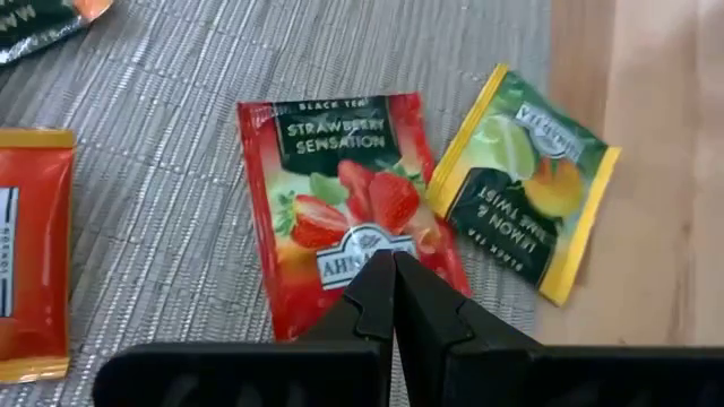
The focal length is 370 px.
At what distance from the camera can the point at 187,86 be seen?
123mm

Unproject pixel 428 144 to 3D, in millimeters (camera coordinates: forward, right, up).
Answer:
(138, 24, 24)

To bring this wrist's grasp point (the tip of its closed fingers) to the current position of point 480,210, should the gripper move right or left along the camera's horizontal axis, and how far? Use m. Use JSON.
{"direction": "right", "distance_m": 0.032}

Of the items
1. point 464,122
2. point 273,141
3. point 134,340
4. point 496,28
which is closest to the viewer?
point 134,340

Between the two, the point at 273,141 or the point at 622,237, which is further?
the point at 622,237

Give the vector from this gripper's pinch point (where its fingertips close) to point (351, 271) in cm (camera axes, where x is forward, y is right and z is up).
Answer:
(0.8, -1.4, -0.2)

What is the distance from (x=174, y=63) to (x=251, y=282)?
0.260 ft

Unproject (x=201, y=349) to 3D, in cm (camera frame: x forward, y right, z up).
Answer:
(3.5, -1.6, -1.4)

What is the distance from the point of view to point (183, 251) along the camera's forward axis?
0.109 meters

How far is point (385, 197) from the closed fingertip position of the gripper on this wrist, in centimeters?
2.8

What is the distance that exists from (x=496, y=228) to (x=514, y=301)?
1.04 inches

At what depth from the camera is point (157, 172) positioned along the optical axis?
0.114m

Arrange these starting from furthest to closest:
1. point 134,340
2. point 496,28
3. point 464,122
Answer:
point 496,28 → point 464,122 → point 134,340

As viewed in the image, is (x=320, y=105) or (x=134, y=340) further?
(x=320, y=105)

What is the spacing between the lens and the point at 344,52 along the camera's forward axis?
142 millimetres

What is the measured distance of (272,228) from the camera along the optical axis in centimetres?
11.6

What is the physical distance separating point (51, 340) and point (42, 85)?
0.077 m

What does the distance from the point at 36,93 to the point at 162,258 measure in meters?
0.065

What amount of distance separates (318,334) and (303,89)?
9.8cm

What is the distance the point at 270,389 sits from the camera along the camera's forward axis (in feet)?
0.115

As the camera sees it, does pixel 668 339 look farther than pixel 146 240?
Yes

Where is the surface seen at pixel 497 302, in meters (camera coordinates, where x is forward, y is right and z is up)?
(0.128, 0.047, -0.034)

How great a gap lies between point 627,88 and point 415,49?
108 millimetres

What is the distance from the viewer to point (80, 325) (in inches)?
3.87

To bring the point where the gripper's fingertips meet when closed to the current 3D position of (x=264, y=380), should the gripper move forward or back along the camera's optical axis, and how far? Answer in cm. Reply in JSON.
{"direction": "back", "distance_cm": 7.5}

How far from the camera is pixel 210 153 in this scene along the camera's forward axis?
11.9cm

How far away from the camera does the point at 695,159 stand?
0.171 meters
